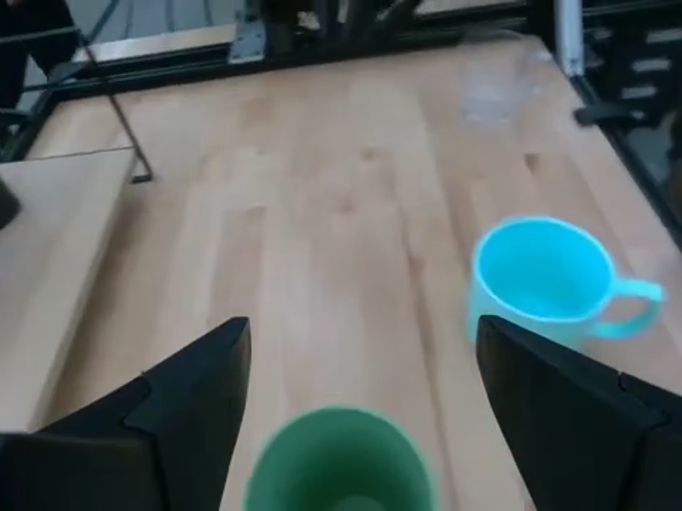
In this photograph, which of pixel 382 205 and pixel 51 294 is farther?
pixel 382 205

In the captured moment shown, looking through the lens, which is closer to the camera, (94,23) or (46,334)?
(46,334)

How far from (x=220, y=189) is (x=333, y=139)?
0.148m

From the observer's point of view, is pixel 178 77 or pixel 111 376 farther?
pixel 178 77

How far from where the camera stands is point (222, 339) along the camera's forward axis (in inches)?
3.54

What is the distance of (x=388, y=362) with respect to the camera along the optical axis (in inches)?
14.49

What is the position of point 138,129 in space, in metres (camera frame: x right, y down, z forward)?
(-0.278, -0.173, 0.621)

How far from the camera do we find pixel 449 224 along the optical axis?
45.3 centimetres

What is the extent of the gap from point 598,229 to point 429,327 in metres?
0.190

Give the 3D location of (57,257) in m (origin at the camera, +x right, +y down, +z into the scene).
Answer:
(-0.264, 0.002, 0.416)

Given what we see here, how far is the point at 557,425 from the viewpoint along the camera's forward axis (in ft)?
0.252

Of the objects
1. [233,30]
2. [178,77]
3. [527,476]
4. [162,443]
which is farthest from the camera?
[233,30]

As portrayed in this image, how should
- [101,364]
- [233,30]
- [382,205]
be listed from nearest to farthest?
[101,364] → [382,205] → [233,30]

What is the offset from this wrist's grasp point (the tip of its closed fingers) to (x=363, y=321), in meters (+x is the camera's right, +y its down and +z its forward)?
(0.013, 0.036, 0.285)

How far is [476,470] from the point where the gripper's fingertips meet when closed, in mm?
252

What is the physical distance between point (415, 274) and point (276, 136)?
0.271 meters

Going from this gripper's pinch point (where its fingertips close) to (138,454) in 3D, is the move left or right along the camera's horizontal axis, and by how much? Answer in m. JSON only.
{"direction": "left", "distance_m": 0.030}

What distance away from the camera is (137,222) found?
0.504 m

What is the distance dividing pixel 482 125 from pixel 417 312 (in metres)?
0.271

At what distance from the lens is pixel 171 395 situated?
0.218ft

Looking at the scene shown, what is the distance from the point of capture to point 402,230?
0.455 m

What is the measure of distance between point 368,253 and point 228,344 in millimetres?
357

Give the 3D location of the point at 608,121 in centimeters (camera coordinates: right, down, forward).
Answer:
(29.8, -14.9, 52.1)

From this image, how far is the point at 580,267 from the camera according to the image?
1.060 ft

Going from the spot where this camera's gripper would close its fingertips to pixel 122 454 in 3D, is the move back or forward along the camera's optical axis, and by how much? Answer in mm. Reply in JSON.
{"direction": "back", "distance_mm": 59}

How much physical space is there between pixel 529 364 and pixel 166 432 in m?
0.062

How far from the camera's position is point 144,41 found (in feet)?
2.557
